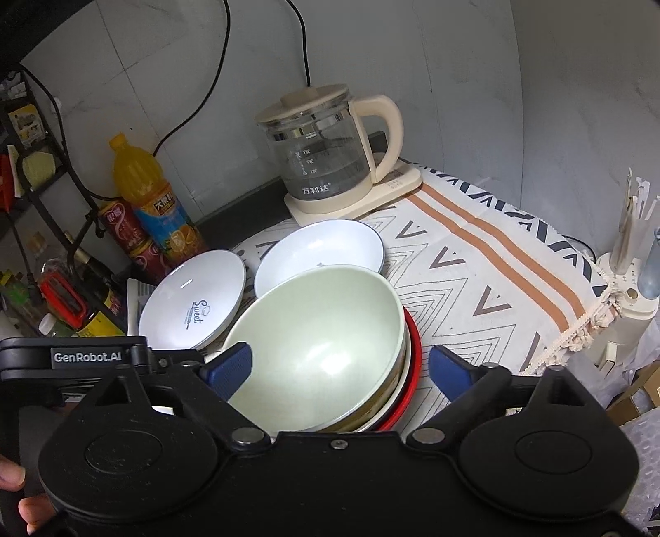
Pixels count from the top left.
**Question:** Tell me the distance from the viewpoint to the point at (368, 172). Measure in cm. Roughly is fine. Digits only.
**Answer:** 48

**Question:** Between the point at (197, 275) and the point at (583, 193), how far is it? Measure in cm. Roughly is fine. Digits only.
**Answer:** 108

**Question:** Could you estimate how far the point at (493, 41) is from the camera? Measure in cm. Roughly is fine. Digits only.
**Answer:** 60

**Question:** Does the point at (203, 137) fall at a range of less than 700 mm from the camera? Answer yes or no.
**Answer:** Yes.

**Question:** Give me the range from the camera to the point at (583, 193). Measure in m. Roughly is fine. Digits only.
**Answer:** 0.73

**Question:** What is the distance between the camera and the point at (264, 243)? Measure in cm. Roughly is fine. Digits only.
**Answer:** 52

